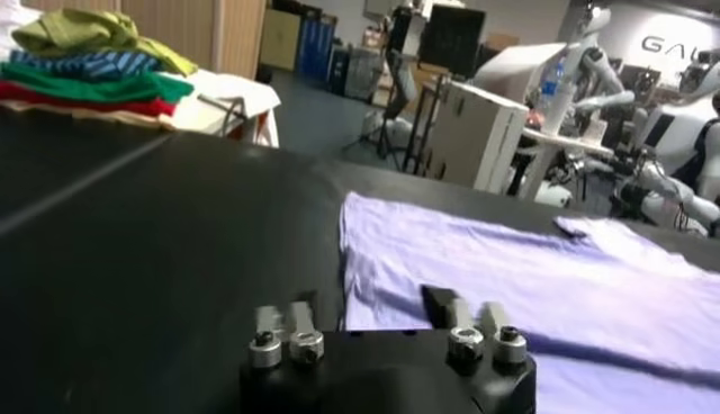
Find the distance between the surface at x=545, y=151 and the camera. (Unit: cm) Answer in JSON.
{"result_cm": 150.9}

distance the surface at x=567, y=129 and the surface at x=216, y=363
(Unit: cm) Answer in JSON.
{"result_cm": 159.0}

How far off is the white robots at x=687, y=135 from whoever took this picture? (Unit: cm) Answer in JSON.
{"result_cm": 171.5}

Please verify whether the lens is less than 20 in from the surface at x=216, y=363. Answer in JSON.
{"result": true}

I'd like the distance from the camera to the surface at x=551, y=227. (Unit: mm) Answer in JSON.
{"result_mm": 549}

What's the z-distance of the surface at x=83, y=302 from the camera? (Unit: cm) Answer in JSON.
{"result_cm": 24.7}

